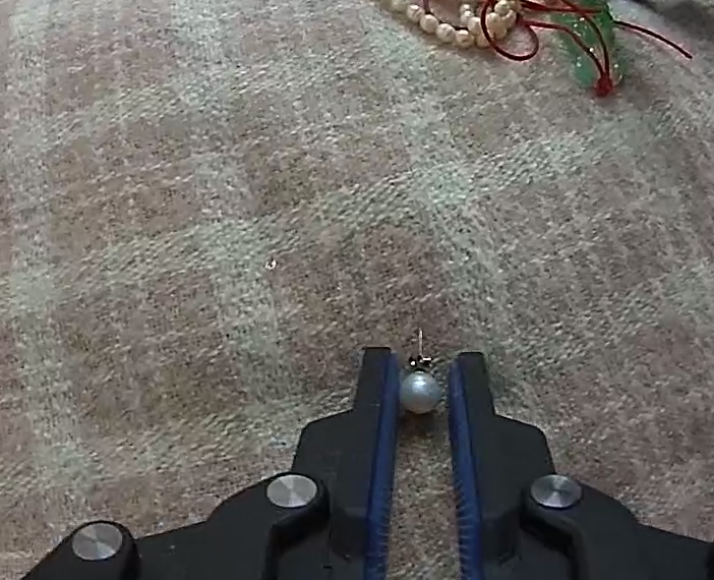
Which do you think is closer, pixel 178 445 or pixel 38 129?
pixel 178 445

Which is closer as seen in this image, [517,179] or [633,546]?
[633,546]

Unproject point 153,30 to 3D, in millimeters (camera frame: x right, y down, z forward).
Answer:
(-55, -66, 149)

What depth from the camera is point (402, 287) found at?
0.416 ft

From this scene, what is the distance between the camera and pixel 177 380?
123mm

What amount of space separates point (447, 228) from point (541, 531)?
0.072m

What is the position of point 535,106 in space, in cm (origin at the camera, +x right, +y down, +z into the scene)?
(4.2, -4.3, 13.9)

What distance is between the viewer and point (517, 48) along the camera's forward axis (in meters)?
0.144

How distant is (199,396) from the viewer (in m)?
0.122

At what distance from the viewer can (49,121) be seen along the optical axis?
142 mm

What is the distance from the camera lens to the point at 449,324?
124 millimetres

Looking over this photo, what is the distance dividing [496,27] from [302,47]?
49 mm

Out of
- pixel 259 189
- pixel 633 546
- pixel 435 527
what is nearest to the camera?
pixel 633 546

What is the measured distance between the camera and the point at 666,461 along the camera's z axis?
115mm

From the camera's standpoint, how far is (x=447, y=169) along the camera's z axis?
5.29 inches

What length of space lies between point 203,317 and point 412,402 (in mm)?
45

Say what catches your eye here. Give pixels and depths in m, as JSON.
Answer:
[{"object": "plaid blanket", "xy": [59, 98], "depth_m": 0.143}, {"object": "single pearl earring", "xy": [419, 393], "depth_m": 0.117}]

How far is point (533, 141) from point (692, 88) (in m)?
0.049
